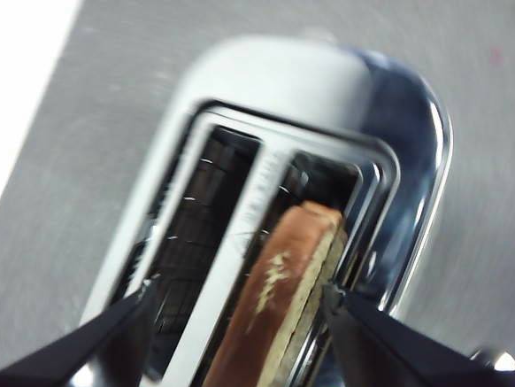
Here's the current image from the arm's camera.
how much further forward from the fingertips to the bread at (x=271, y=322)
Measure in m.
About 0.011 m
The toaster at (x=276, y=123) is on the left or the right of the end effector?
Right
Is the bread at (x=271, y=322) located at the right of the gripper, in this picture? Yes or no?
Yes
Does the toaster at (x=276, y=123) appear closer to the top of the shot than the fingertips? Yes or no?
Yes
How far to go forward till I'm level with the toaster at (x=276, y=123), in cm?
About 10.2 cm
